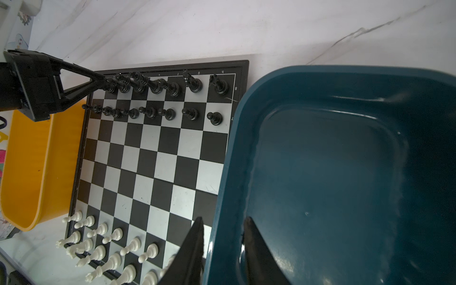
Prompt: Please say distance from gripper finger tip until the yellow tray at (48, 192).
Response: 34.3 centimeters

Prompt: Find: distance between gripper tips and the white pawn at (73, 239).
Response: 33.7 centimeters

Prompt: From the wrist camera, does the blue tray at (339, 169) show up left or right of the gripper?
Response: right

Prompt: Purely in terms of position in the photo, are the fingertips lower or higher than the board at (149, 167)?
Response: lower

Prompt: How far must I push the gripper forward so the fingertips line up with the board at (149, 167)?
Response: 13.1 centimeters

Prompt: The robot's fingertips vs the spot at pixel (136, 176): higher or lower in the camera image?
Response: lower

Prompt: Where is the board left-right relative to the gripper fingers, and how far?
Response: left: 10.5 centimeters

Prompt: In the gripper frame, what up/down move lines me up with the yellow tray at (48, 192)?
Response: down: 11.5 centimeters

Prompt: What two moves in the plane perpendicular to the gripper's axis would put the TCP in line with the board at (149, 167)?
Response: left: 10.5 centimeters, down: 6.0 centimeters

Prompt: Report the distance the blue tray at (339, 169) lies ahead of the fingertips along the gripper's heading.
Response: 6.9 centimeters

